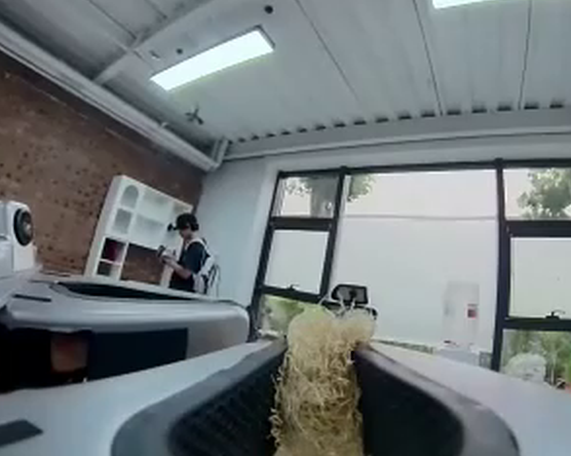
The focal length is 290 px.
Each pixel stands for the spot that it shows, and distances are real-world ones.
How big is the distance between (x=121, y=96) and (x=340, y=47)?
8.843ft

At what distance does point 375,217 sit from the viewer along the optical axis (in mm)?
3029

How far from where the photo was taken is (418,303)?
2.59 m

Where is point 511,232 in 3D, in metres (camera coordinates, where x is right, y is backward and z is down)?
(2.036, -2.206, 0.084)

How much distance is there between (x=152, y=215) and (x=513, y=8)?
12.384 ft

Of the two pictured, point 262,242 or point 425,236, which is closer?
point 425,236

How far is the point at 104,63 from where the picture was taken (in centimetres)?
257.6

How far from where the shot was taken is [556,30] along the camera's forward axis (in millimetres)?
1186

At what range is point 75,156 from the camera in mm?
2711

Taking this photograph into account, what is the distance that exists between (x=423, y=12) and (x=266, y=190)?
8.487 feet

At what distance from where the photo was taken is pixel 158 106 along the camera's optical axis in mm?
3264

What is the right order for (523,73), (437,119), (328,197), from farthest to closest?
(328,197)
(437,119)
(523,73)

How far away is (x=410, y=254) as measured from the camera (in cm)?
273.9

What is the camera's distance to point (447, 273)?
250.0cm

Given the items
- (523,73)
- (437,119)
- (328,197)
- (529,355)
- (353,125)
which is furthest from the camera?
(328,197)

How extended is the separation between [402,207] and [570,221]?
1632 mm

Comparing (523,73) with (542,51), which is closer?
(542,51)

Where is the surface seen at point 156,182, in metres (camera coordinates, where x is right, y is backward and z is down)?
(-1.612, -3.538, -0.548)

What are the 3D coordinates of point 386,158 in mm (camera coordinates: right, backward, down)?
(1060, -2898, -723)

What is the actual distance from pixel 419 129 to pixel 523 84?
3.335 ft

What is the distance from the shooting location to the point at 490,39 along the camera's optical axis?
4.867 ft

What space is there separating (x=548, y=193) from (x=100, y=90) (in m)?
4.50

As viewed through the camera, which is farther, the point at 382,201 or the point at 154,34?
the point at 382,201
